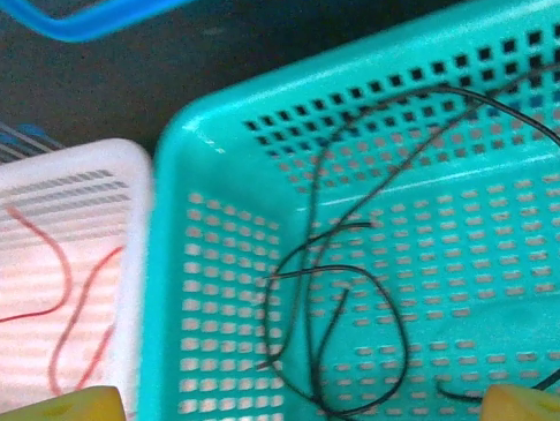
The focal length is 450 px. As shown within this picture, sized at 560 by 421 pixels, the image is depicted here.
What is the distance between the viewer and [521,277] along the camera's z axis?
0.247m

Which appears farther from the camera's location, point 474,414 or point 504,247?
point 504,247

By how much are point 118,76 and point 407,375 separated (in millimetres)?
266

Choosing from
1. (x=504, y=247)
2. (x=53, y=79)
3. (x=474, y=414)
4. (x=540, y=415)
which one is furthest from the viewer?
(x=53, y=79)

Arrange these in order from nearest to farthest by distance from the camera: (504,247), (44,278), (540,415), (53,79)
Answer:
(540,415), (504,247), (53,79), (44,278)

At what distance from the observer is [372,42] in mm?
221

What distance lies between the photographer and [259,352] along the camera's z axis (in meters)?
0.274

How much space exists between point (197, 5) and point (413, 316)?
0.214 meters

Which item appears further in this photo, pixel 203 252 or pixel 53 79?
pixel 53 79

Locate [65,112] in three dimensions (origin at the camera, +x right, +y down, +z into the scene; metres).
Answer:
(-0.165, -0.075, 0.356)

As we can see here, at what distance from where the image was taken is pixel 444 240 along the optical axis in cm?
27.4

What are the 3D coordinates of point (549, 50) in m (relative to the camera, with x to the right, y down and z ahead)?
(0.124, -0.074, 0.207)

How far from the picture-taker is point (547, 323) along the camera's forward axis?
9.19 inches

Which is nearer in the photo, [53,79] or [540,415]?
[540,415]

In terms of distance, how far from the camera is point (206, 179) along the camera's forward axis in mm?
274

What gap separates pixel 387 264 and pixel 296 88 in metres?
0.124

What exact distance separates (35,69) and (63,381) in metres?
0.252

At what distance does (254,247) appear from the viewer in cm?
29.4

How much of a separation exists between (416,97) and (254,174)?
0.364 ft

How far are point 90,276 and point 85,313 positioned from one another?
0.033 metres

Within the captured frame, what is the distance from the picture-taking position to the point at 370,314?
0.280 metres

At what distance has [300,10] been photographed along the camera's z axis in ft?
0.800

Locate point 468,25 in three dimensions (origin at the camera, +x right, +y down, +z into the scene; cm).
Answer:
(8.3, -8.1, 20.1)
